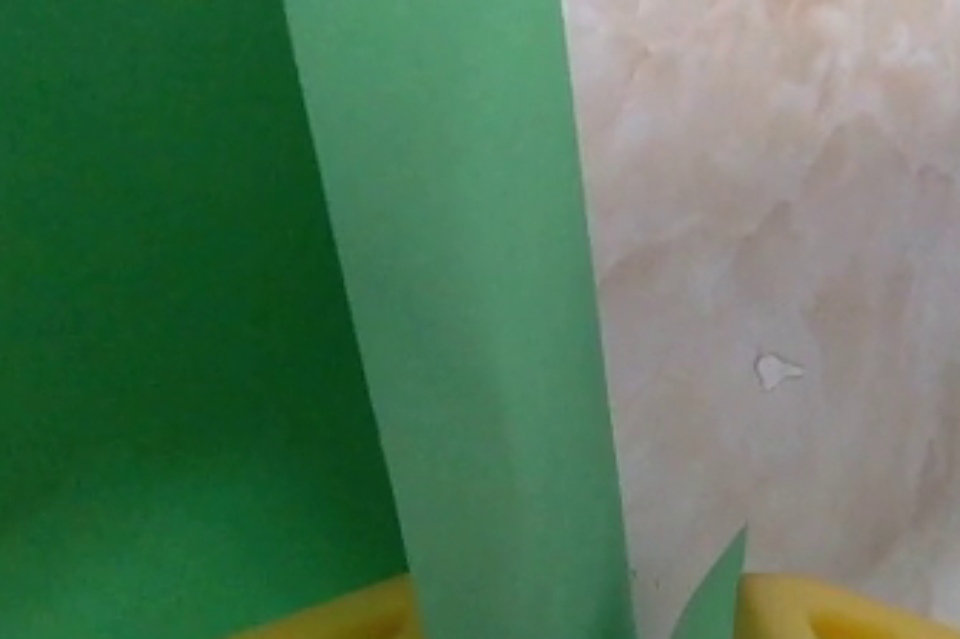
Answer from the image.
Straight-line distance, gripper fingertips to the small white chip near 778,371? 4.6 inches
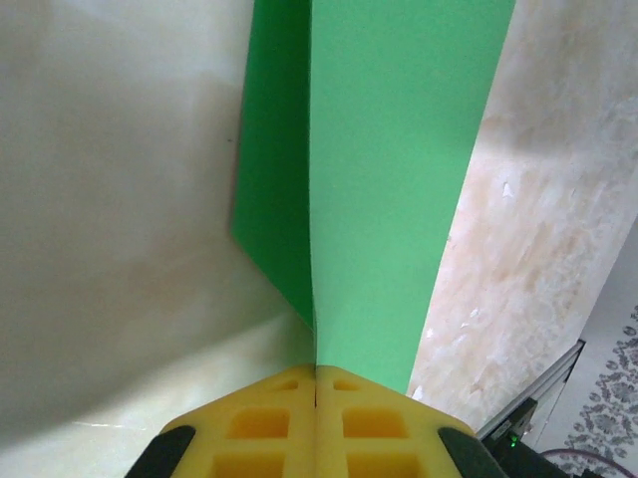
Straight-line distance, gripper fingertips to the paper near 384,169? 2.6 inches
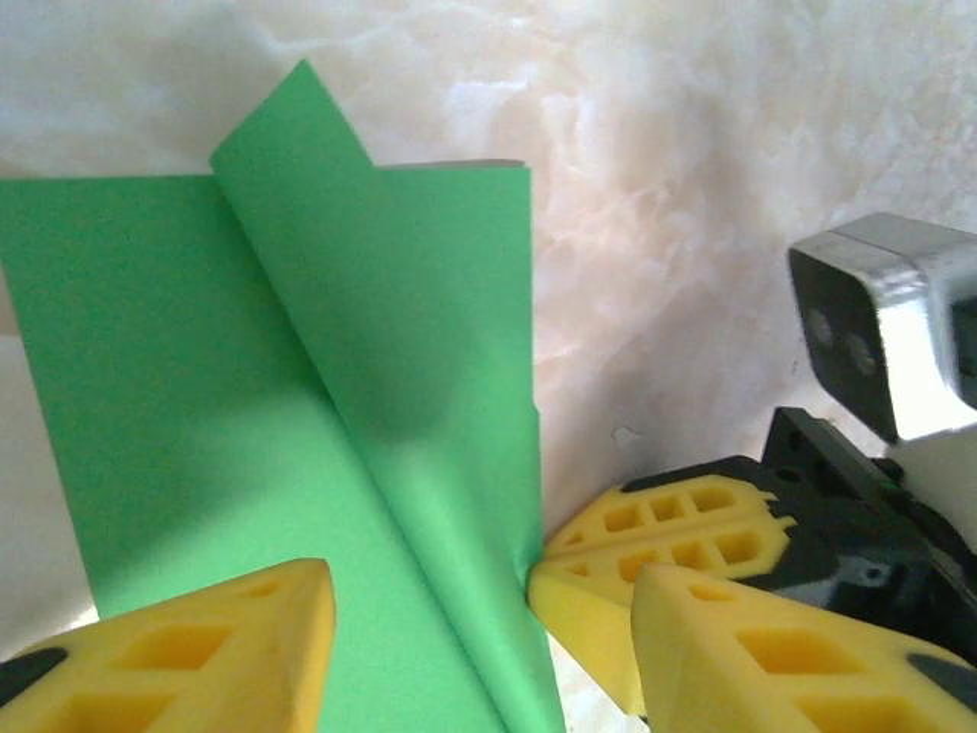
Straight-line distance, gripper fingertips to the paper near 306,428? 1.8 inches
